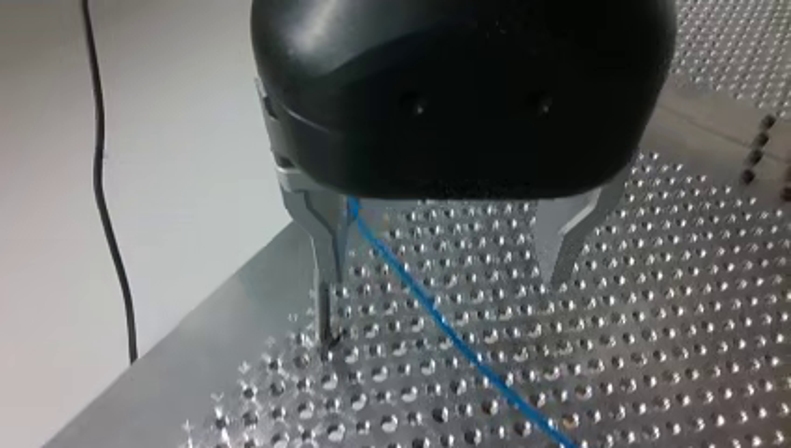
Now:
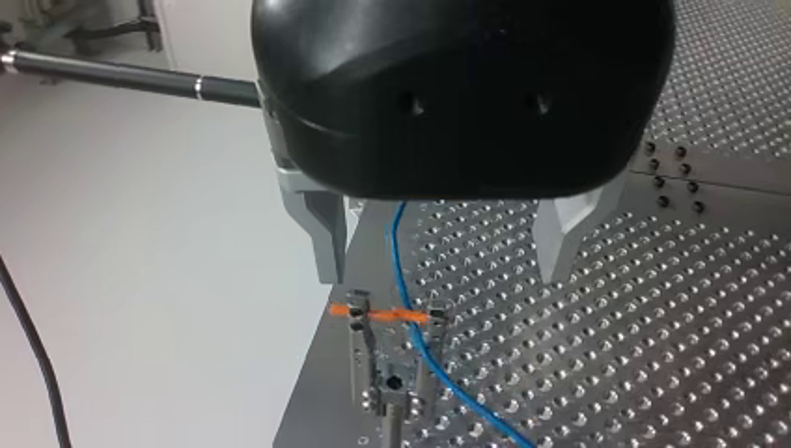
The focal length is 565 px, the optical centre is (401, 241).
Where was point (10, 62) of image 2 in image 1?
out of view
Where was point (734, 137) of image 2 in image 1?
out of view
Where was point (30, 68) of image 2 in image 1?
out of view
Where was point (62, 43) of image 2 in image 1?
out of view
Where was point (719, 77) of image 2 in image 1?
out of view
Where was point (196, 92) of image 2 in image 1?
out of view
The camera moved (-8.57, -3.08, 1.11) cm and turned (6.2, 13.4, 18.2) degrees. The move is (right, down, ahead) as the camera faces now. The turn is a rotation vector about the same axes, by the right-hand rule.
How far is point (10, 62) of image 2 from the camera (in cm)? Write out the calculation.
Same point in image 1: out of view, so can't triangulate
Depth by eye ≈ 71.5 cm
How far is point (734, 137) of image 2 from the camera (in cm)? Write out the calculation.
Same point in image 1: out of view, so can't triangulate
Depth by eye ≈ 59.3 cm
